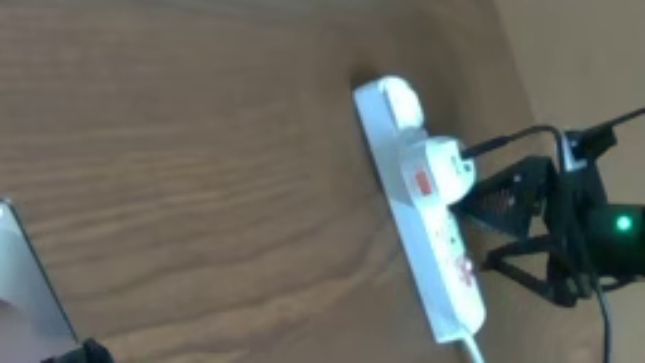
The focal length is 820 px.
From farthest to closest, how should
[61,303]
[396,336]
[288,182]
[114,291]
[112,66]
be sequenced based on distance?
[396,336]
[288,182]
[112,66]
[114,291]
[61,303]

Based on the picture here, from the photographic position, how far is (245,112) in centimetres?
51.8

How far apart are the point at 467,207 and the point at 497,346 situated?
0.531 feet

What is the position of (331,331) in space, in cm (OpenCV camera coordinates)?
(0.8, 9.3, 52.4)

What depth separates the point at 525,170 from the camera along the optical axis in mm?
605

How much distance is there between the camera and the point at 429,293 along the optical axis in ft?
2.04

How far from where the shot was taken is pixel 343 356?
52.6 centimetres

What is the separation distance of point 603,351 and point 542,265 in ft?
1.03

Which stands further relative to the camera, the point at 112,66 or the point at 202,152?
the point at 202,152

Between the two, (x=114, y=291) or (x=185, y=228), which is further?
(x=185, y=228)

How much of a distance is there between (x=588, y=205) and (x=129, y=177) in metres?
0.35

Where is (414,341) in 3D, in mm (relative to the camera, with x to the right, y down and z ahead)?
(68, 116, 601)

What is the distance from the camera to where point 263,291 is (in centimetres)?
48.1

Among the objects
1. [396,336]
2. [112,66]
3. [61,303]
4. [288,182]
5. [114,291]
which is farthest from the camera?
[396,336]

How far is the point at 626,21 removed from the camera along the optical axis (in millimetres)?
935

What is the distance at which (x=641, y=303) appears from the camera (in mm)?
961

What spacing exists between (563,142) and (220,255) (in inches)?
12.85

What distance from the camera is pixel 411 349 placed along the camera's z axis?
1.953 ft

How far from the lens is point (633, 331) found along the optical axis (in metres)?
0.97

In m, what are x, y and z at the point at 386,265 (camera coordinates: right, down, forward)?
(0.049, 0.061, 0.603)

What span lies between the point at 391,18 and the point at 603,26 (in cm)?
35.1

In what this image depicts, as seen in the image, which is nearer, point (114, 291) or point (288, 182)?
point (114, 291)

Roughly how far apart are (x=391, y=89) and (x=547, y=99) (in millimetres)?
440
